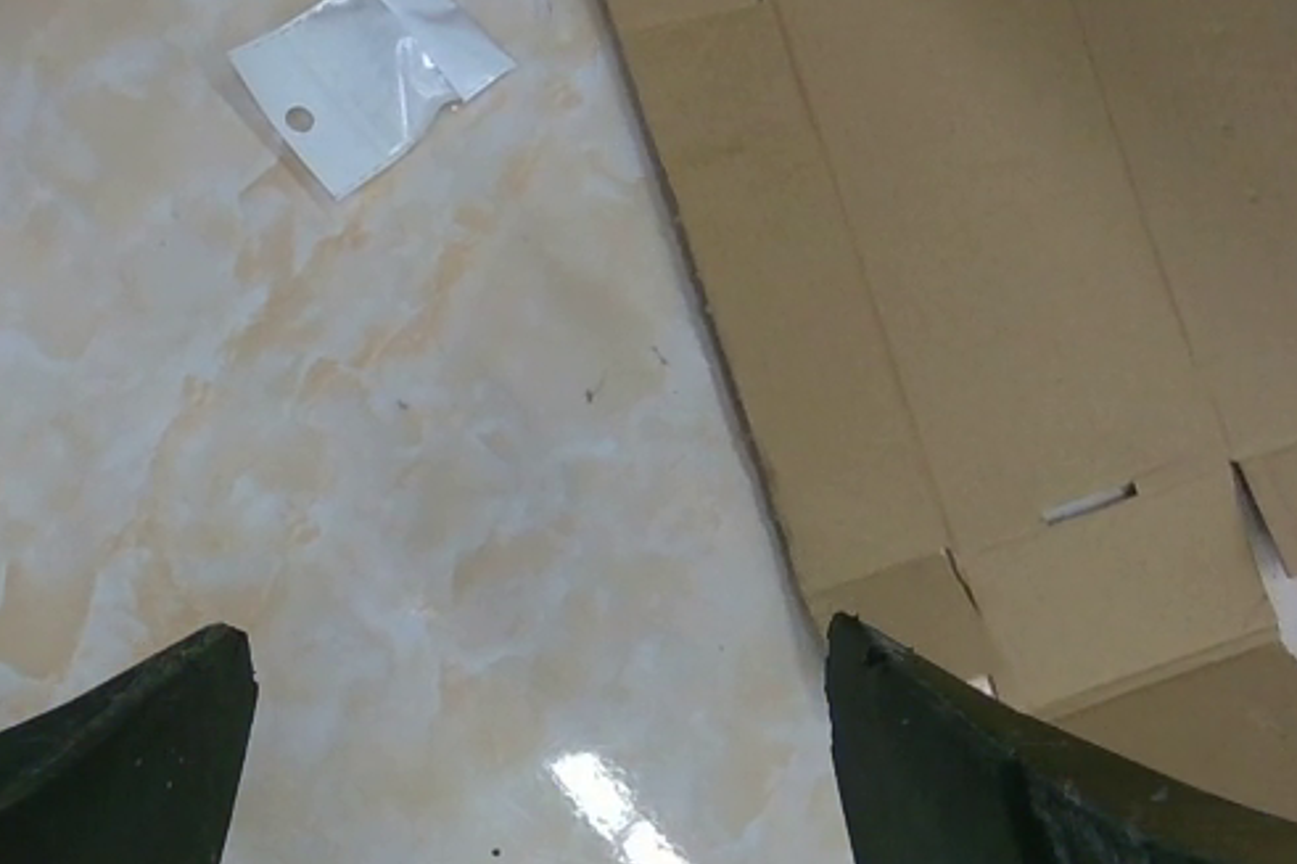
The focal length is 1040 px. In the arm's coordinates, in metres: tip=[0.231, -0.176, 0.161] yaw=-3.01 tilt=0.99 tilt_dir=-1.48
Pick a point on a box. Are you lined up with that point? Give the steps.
Box: pixel (1007, 144)
Spot straight below the gripper: (506, 644)
Offset right in the image: about 0.153 m
Offset up in the image: about 0.150 m
Image right, in the arm's axes = (cos(yaw), sin(yaw)) = (cos(-3.01), sin(-3.01)) = (-0.991, -0.131)
Image up, in the arm's axes = (-sin(yaw), cos(yaw)) = (0.131, -0.991)
Move = offset right * image right + offset up * image up = 0.153 * (-0.991, -0.131) + 0.150 * (0.131, -0.991) = (-0.132, -0.169) m
Target = tip + move = (0.231, -0.176) + (-0.132, -0.169) = (0.099, -0.345) m
Length of the move = sqrt((-0.132)^2 + (-0.169)^2) = 0.214 m
Lined up (within 0.02 m)? 0.214 >= 0.02, so no
